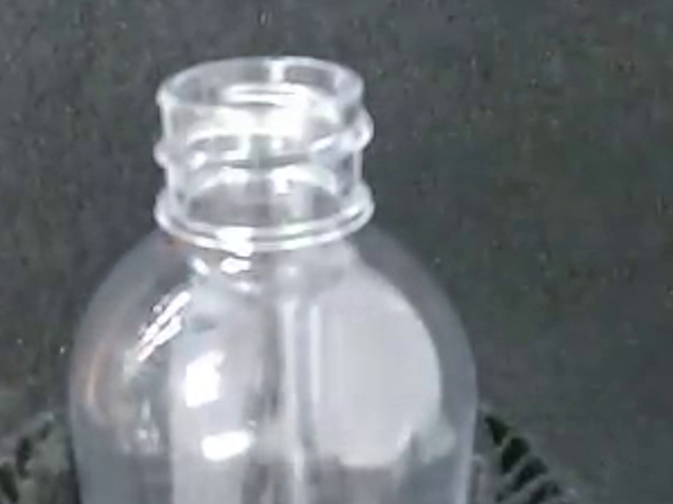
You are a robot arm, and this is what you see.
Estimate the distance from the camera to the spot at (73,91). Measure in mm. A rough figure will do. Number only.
202
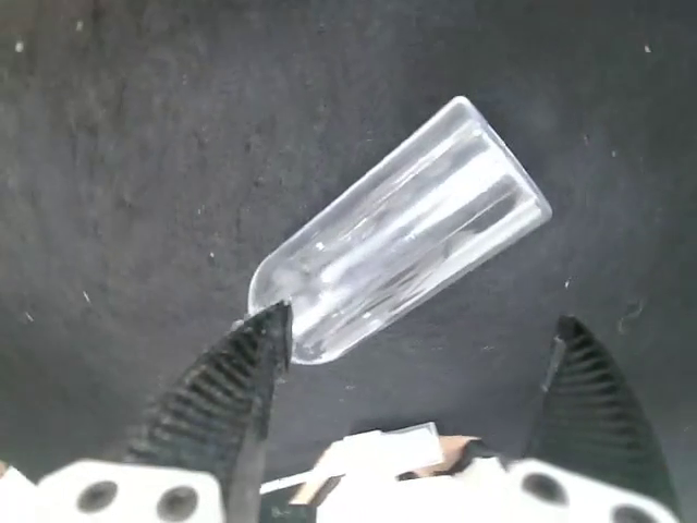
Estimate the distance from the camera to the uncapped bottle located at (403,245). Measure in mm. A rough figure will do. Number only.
173
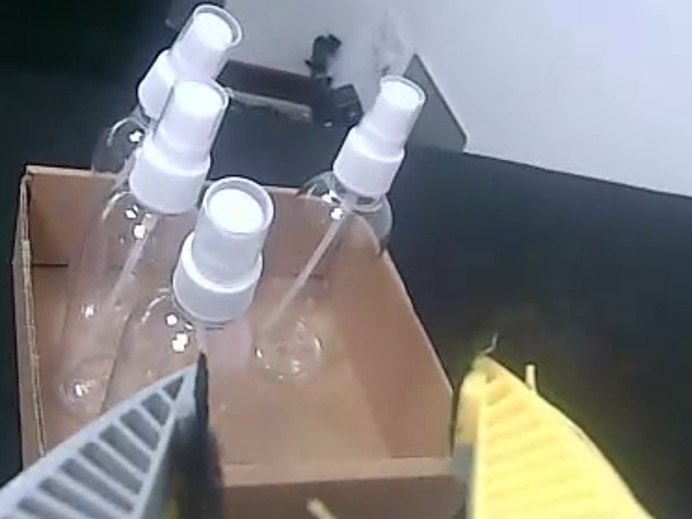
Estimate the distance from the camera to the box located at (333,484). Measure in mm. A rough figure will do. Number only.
292
